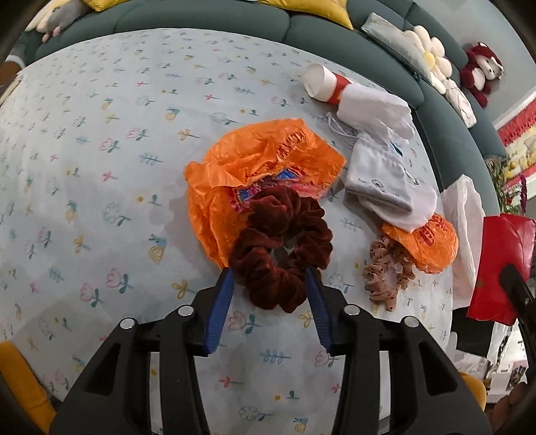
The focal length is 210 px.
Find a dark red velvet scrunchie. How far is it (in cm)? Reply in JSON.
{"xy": [281, 215], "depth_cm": 13.4}
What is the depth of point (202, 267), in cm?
14.0
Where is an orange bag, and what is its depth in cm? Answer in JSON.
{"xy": [255, 151], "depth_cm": 16.0}
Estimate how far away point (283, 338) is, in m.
0.138
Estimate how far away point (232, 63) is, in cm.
23.1
